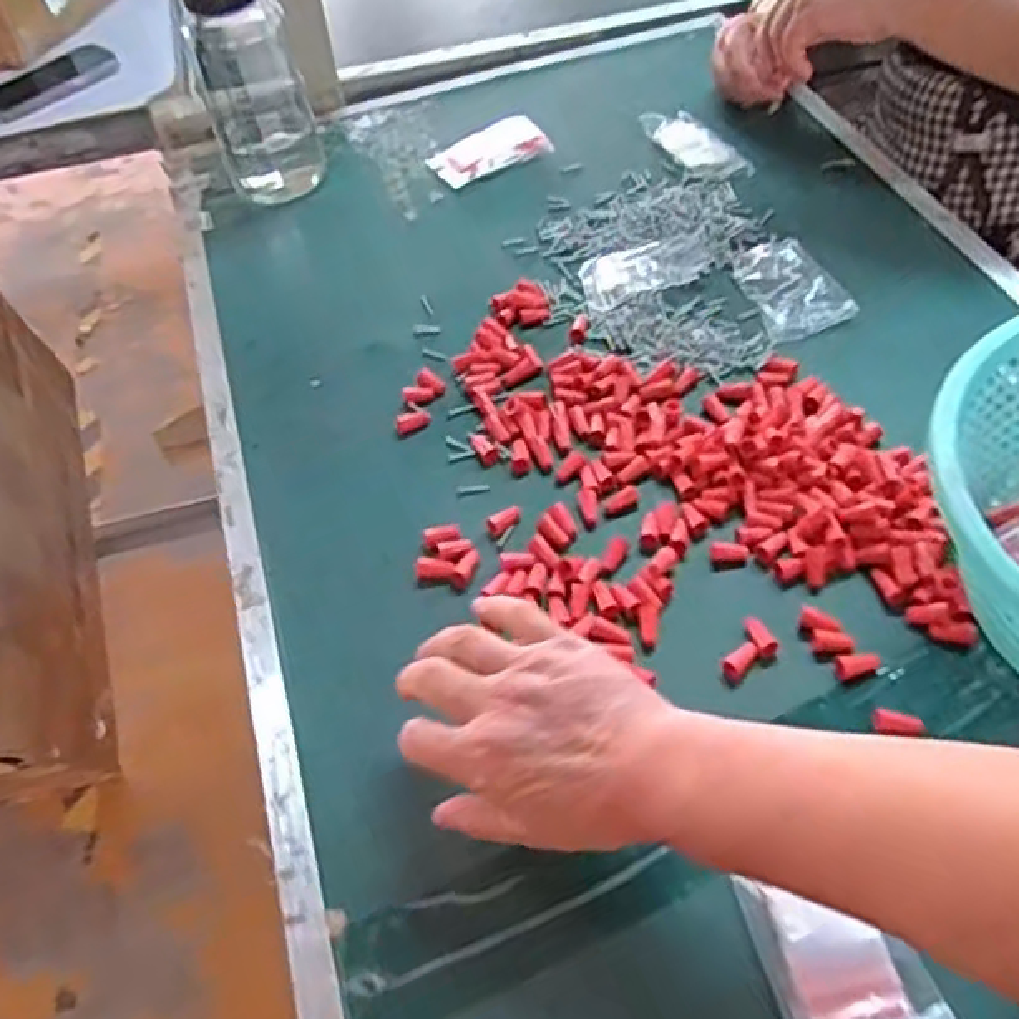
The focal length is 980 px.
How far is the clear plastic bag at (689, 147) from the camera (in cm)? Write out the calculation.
Edge pixels: (646, 112), (731, 174)
Real size ≈ 9.5 cm
Size in pixels = √((731 - 646)² + (174 - 112)²) = 105 px
Depth = focal length × real size / size in pixels = 980 × 9.5 / 105 = 88.7 cm
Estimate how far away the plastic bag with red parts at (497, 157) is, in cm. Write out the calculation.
Edge pixels: (434, 173), (541, 130)
Real size ≈ 10.7 cm
Size in pixels = √((541 - 434)² + (173 - 130)²) = 115 px
Depth = focal length × real size / size in pixels = 980 × 10.7 / 115 = 91.2 cm
